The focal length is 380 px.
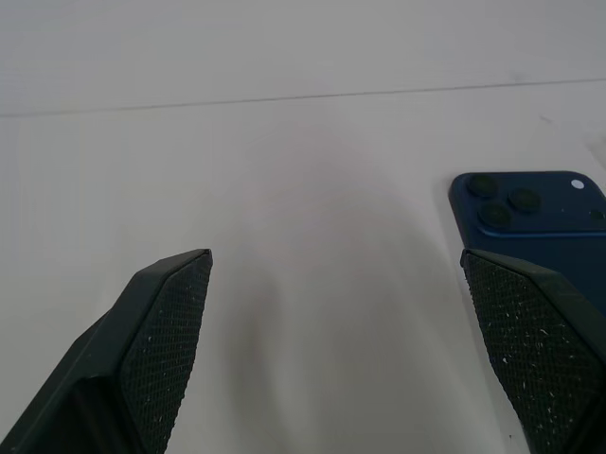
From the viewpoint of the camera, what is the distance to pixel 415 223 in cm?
17.6

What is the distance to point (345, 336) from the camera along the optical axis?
14.2cm

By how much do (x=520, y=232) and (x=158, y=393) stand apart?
0.512 ft

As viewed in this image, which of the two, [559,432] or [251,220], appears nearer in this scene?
[559,432]

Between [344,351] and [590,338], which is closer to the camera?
[590,338]

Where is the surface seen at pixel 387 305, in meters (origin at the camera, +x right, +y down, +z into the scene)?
(0.034, 0.031, 0.150)

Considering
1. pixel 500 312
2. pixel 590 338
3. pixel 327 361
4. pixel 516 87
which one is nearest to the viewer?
pixel 590 338

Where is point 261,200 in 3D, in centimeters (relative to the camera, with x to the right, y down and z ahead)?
(-1.9, -1.3, 17.8)

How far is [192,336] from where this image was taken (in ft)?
0.287

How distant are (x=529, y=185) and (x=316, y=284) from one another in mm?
113

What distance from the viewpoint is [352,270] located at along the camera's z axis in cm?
16.0

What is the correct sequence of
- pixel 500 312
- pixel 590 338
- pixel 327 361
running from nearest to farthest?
pixel 590 338 → pixel 500 312 → pixel 327 361

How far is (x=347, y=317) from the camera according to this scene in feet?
0.482

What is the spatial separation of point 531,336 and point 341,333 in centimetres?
8.0

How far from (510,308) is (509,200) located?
0.351ft

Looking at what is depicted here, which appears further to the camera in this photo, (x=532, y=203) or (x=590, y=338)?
(x=532, y=203)

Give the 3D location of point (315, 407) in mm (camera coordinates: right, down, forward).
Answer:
(4, 62, 128)

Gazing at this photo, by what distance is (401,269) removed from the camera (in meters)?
0.162

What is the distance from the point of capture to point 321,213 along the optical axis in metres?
0.175

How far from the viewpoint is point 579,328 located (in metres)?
0.060

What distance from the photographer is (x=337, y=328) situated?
144 mm

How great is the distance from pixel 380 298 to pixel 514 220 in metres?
0.071
